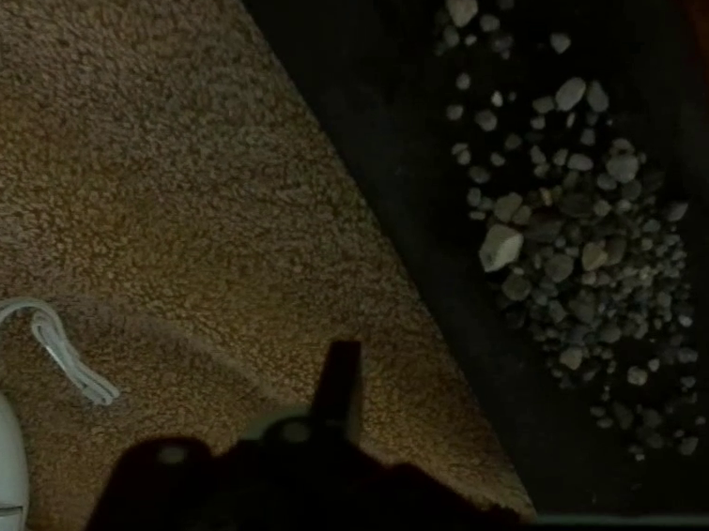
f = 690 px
**Question:** Determine the distance from the tan towel at pixel (138, 214) to the tray at pixel (409, 178). Tell me briefly.
**Answer:** Roughly 9.6 cm in a straight line.

**Question:** how far away is the tan towel at pixel (138, 214) from the camera in this shot
Answer in a sentence.
**Answer:** I'd estimate 24.2 cm.

**Question:** How far does the camera sit from the tray at pixel (409, 178)? Answer in a sentence.
**Answer:** It's 20.9 cm away.

**Question:** distance pixel (333, 43) and pixel (427, 428)
Tell me briefly.
**Answer:** Roughly 13.5 cm.

**Question:** How far does the camera sit from pixel (427, 428)? Tell me briefly.
**Answer:** 24.7 cm, roughly.

**Question:** I need to know which of pixel (584, 243) and pixel (39, 174) is farther from the camera. Tell me briefly.
**Answer:** pixel (39, 174)

**Question:** Camera-to-pixel (387, 290) range? Tell me briefly.
**Answer:** Approximately 23.5 cm.

